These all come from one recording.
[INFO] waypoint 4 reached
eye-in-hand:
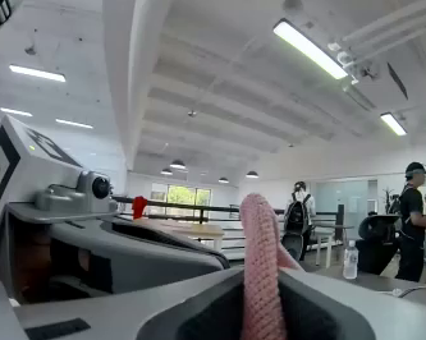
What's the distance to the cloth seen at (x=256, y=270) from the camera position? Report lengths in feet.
0.3 ft
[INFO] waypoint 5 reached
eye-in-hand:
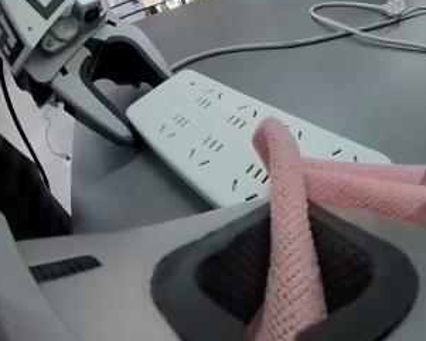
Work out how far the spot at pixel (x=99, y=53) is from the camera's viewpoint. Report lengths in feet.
0.7 ft
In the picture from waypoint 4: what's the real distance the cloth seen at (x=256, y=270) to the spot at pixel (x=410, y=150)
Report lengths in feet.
19.9 ft
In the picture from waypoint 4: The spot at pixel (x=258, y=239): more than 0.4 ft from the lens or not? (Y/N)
N
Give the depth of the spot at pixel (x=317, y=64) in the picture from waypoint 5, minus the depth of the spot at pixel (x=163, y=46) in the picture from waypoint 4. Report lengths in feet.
-8.8 ft
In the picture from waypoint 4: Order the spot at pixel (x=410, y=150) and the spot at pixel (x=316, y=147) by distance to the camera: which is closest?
The spot at pixel (x=410, y=150)
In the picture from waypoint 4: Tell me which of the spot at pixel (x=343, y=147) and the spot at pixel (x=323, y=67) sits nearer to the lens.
The spot at pixel (x=323, y=67)
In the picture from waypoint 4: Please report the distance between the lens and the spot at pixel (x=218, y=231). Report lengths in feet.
7.7 ft
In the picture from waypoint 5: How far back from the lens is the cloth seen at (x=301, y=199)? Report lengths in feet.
0.3 ft
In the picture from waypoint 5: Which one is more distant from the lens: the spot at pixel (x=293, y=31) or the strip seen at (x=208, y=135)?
The spot at pixel (x=293, y=31)
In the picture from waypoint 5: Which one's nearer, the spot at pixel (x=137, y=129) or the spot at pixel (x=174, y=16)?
The spot at pixel (x=137, y=129)
